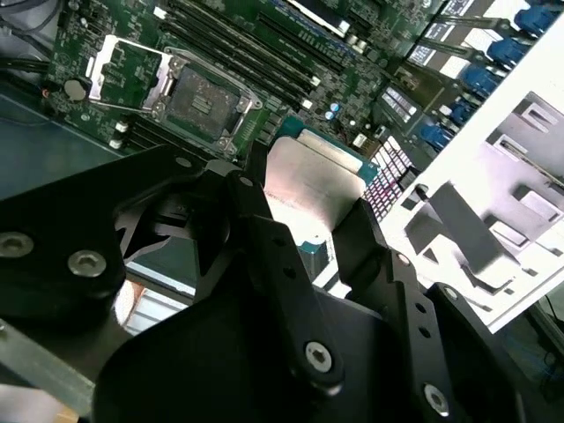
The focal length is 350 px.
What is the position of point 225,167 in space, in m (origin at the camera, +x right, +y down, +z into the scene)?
(-0.020, -0.015, 0.127)

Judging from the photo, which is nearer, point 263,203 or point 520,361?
point 263,203

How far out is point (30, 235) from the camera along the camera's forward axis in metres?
0.064

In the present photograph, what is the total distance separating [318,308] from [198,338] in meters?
0.026

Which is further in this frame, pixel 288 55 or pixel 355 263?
pixel 288 55

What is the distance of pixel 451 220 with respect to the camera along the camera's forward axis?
0.355 m

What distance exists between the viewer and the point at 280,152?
0.142 metres

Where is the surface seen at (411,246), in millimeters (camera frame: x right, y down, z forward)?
(167, 48, 446)

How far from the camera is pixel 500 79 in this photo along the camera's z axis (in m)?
0.203

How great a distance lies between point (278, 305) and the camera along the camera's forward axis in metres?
0.070

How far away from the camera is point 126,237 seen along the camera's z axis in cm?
9.2

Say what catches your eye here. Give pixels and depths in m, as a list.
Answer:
- cpu (308, 176): 0.147 m

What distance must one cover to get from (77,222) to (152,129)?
1.027 ft

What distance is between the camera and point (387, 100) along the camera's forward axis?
1.018 ft

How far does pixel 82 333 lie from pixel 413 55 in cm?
34.0

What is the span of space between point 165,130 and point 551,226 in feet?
1.526

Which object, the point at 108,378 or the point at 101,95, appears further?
the point at 101,95

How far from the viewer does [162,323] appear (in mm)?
65
